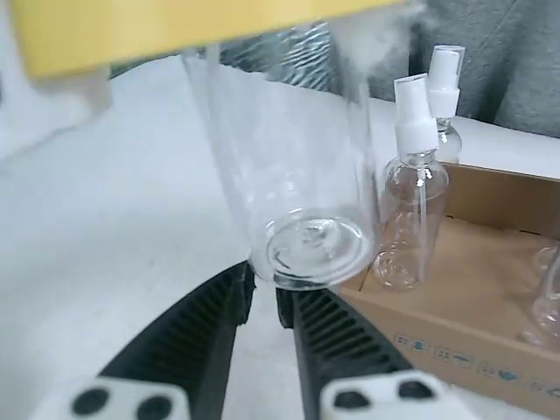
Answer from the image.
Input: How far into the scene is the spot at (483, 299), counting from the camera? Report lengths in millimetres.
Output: Roughly 294 mm from the viewpoint.
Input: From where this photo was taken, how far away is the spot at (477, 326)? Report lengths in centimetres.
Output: Estimated at 27.6 cm.
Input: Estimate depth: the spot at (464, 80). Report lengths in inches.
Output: Its depth is about 18.4 in.
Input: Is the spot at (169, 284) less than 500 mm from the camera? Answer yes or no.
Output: Yes
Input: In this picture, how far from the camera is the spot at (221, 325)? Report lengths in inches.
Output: Approximately 4.0 in.
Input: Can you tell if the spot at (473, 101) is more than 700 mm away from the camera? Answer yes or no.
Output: No
